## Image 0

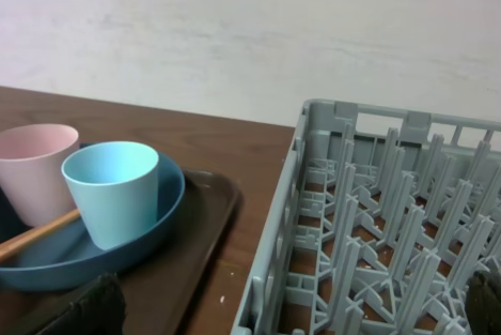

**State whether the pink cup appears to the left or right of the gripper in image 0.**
left

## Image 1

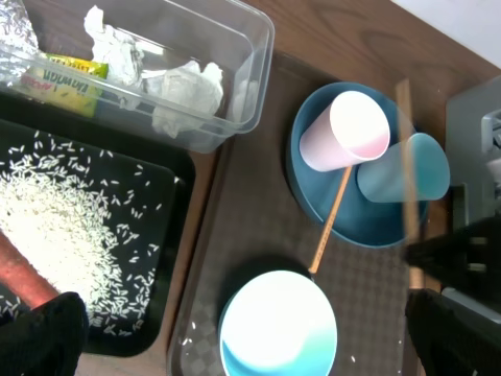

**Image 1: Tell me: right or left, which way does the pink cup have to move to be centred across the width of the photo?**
left

